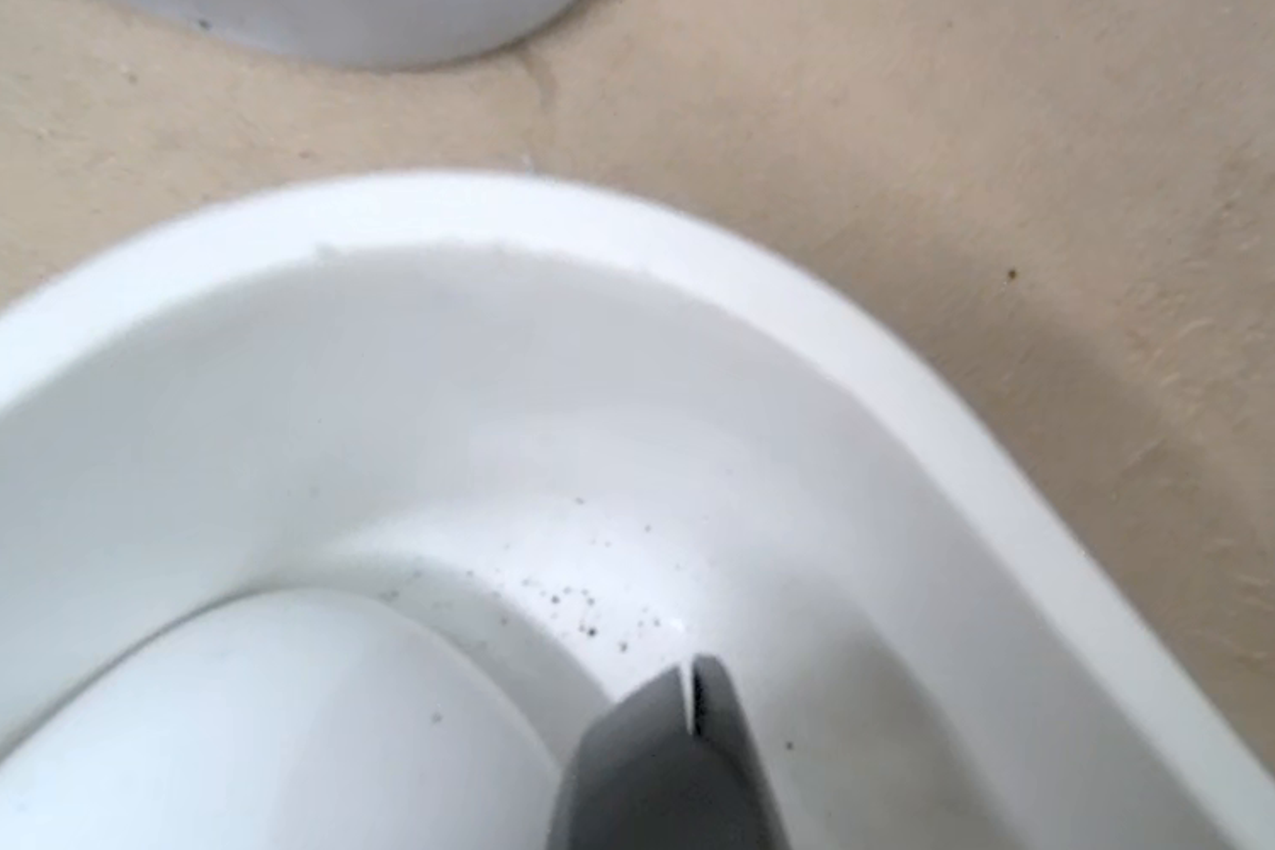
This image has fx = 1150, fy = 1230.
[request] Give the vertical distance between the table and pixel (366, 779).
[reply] 3.2 cm.
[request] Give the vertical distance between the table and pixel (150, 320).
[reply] 6.6 cm.
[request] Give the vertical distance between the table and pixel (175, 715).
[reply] 2.9 cm.
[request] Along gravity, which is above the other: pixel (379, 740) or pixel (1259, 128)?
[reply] Pixel (379, 740).
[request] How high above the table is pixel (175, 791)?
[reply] 3.2 cm.
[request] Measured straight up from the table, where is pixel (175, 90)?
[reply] 0.0 cm.
